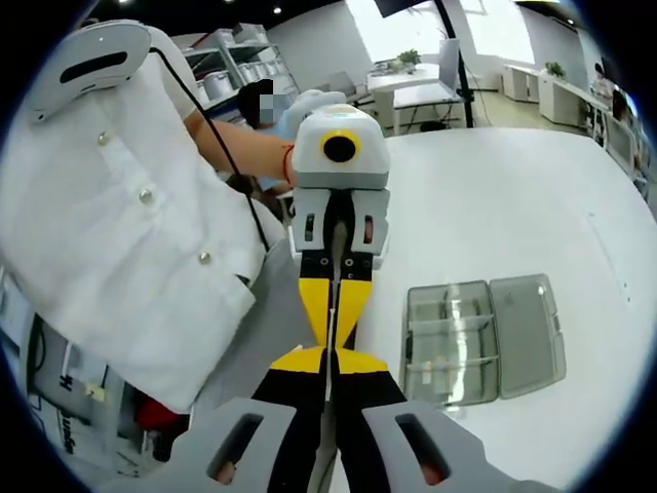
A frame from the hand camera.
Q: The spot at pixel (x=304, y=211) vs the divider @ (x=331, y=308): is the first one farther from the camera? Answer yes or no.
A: yes
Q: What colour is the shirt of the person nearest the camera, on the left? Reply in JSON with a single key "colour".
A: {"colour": "white"}
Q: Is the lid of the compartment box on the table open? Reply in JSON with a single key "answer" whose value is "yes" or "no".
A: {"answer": "yes"}
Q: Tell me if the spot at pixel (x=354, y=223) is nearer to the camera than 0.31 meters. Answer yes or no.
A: yes
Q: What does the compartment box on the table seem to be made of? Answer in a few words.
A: Clear, greyish plastic
